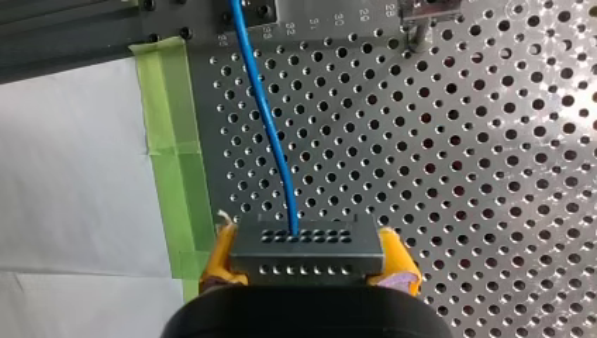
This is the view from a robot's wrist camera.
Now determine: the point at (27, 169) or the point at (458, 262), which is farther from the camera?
The point at (27, 169), it's more distant.

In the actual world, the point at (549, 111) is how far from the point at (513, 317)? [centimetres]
Looks like 16.5cm.

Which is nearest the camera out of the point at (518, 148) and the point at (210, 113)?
Closer: the point at (518, 148)

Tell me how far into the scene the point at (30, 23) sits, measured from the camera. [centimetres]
40.4cm.

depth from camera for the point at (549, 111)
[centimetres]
Roughly 31.6cm from the viewpoint.

